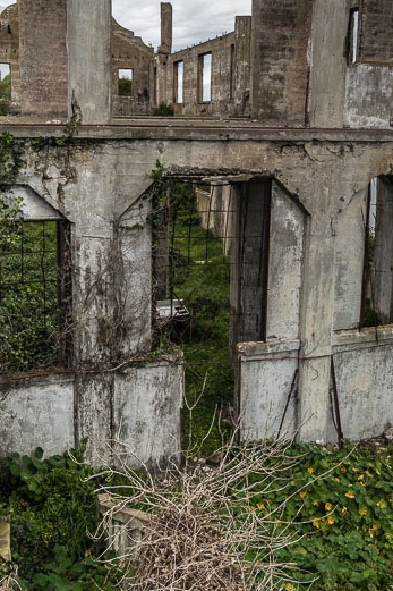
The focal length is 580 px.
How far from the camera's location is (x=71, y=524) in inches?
284

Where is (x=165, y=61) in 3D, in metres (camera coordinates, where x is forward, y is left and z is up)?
(27.35, 1.53, 11.63)

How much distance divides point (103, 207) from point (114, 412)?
292 cm

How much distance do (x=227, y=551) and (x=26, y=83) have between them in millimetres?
9619

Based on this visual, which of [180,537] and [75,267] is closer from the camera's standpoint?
[180,537]

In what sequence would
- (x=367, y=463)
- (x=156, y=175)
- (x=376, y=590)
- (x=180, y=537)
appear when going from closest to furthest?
1. (x=180, y=537)
2. (x=376, y=590)
3. (x=156, y=175)
4. (x=367, y=463)

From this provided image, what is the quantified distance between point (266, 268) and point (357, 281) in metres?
4.91

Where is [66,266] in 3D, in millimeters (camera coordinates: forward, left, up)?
(7871, 1750, 430)

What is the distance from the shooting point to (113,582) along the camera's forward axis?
620 centimetres

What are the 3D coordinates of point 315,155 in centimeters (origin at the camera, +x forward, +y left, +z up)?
(843, -180, 212)

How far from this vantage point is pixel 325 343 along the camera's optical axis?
367 inches

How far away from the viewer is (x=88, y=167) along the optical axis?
24.3 ft

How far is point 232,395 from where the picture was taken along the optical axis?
33.5 ft

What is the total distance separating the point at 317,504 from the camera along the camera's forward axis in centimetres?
819

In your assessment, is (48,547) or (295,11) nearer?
(48,547)

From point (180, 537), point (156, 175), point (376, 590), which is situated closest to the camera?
point (180, 537)

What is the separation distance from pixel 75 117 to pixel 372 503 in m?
6.48

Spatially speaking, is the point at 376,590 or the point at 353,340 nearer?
the point at 376,590

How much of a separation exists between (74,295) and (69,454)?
220 centimetres

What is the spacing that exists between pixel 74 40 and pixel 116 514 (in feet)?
18.1

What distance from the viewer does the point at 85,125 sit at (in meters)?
7.18

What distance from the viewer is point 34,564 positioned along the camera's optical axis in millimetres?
6591

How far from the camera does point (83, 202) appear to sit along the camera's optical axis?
24.7 ft
